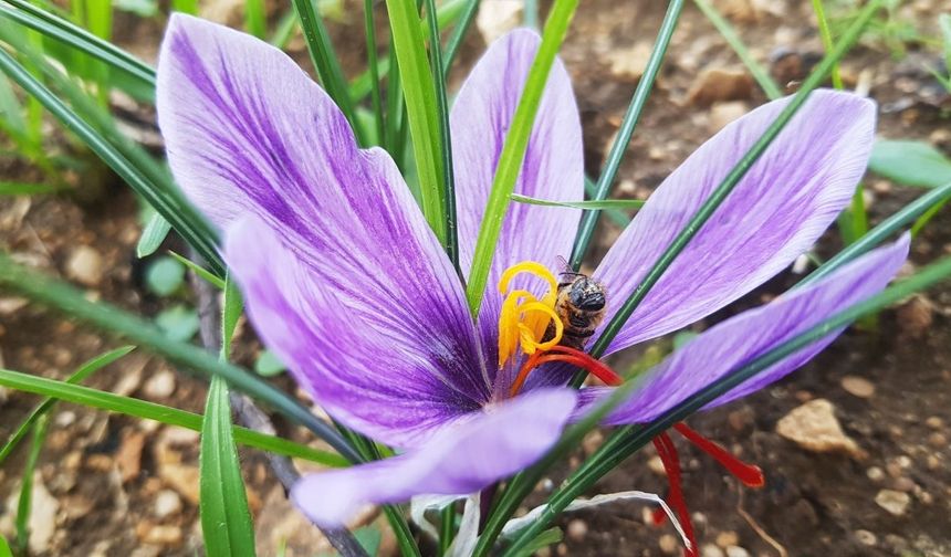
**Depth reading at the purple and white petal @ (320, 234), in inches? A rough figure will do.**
around 4 inches

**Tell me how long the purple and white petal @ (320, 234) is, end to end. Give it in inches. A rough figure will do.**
around 2 inches

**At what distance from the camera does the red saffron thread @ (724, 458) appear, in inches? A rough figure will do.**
around 4 inches

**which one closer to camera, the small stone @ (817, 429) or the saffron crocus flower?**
the saffron crocus flower

